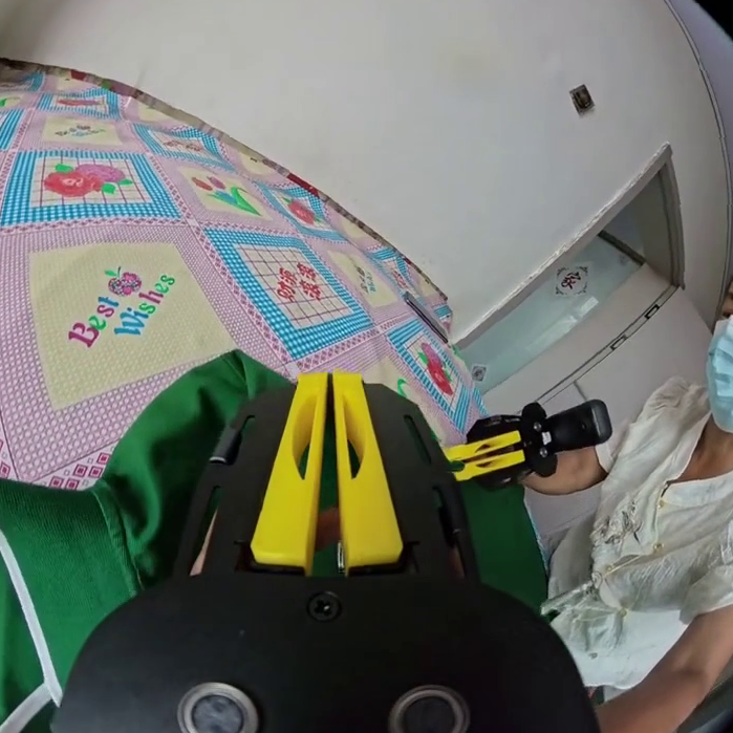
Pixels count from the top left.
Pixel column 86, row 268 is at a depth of 20 cm.
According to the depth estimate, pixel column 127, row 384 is 18 cm from the camera.
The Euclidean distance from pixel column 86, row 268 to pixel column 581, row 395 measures 259 cm.
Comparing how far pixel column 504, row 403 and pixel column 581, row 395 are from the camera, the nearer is pixel column 581, row 395.
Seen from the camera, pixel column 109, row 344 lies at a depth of 19 cm.
